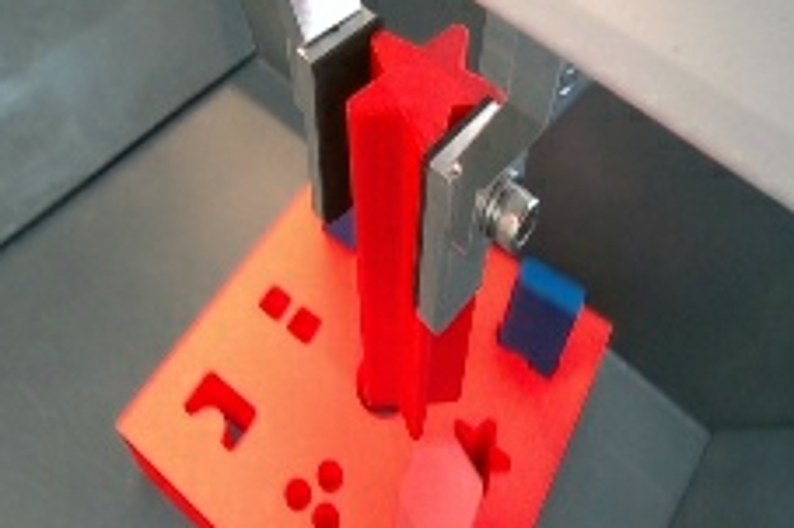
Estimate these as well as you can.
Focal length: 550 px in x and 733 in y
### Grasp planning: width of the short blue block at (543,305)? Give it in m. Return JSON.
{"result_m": 0.04}

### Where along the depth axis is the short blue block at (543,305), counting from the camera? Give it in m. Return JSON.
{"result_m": 0.32}

